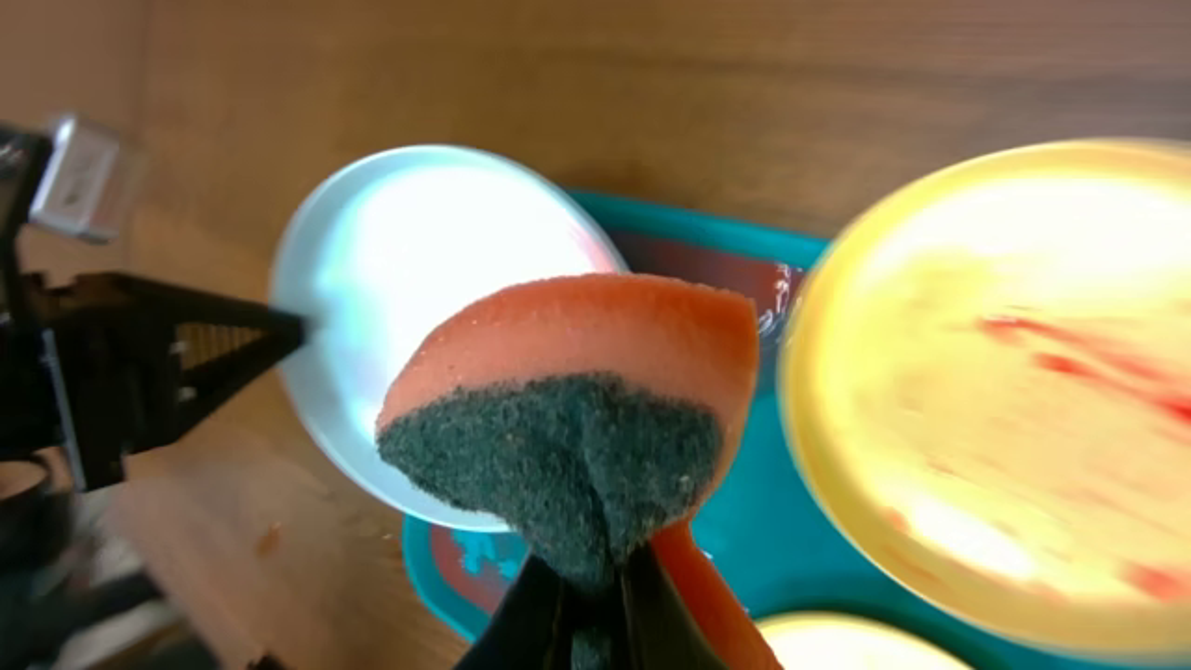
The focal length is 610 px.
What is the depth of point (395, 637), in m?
0.475
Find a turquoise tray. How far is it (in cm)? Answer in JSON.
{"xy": [788, 561], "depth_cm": 30.1}
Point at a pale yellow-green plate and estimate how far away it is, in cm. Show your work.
Pixel: (987, 360)
Opposite edges: (985, 159), (985, 626)
Apparent span = 626 - 159 = 467 px
Actual span ~ 18.4 cm
Distance = focal length * actual span / apparent span = 610 * 18.4 / 467 = 24.0 cm
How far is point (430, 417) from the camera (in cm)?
8.2
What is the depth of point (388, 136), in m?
0.464
